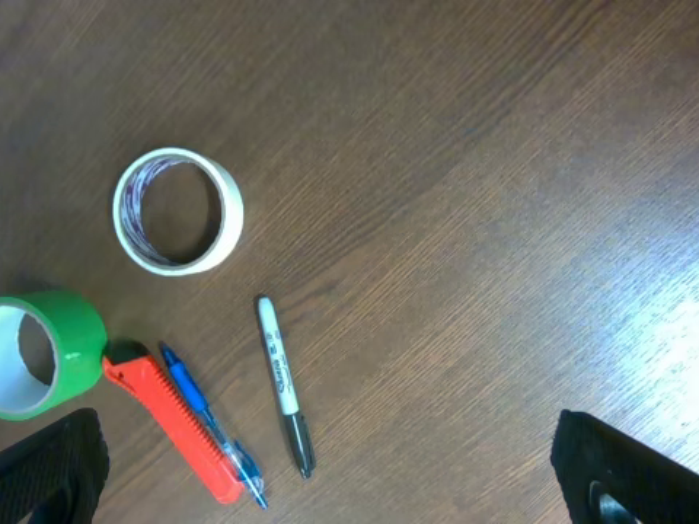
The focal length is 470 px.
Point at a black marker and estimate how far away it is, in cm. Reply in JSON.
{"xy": [283, 382], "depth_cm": 34.3}
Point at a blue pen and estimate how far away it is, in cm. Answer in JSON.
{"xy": [210, 422], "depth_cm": 35.8}
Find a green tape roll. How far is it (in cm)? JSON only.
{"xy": [25, 354], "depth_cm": 38.9}
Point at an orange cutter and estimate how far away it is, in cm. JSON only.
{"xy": [171, 427], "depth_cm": 35.8}
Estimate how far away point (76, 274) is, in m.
0.377
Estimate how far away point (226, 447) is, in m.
0.358
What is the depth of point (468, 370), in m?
0.332
